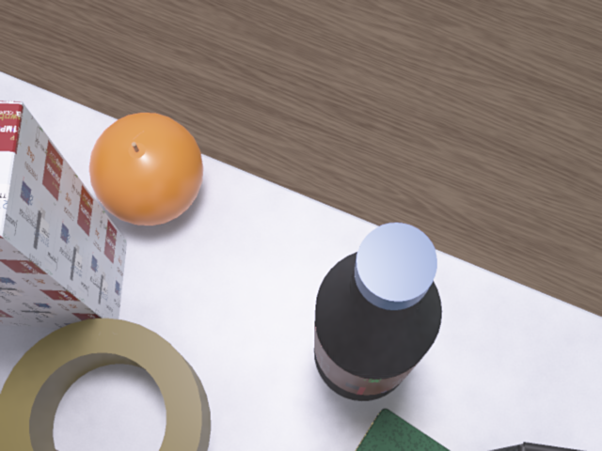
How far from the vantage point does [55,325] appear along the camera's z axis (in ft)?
1.80

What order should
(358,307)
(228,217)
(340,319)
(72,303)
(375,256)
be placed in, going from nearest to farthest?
(375,256), (358,307), (340,319), (72,303), (228,217)

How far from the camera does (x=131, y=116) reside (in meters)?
0.54

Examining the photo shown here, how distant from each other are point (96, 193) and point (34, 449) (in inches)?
6.02

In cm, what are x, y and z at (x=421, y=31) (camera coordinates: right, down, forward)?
(22.2, -35.7, 163.1)

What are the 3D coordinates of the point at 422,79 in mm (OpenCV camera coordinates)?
(220, -264, 1604)

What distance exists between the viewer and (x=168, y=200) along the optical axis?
0.53m

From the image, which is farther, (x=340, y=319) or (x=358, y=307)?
(x=340, y=319)

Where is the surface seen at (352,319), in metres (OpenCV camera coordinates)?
(0.022, 0.041, 0.383)

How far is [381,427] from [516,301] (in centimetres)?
12.3

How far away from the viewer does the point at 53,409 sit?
1.747 ft

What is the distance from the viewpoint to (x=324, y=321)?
16.04 inches

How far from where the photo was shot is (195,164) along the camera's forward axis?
1.765 feet

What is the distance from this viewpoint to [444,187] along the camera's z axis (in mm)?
1545

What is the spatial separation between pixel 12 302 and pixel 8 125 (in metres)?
0.15

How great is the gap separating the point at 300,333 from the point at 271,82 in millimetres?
1102

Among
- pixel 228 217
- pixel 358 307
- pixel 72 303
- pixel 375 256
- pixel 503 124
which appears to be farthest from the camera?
pixel 503 124

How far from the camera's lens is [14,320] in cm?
53.8

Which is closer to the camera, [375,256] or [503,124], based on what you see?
[375,256]

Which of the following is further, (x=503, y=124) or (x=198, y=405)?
(x=503, y=124)

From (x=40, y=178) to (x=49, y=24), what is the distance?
1.35 metres

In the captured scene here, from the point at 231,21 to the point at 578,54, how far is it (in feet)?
2.09

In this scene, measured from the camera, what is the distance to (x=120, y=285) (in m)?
0.56
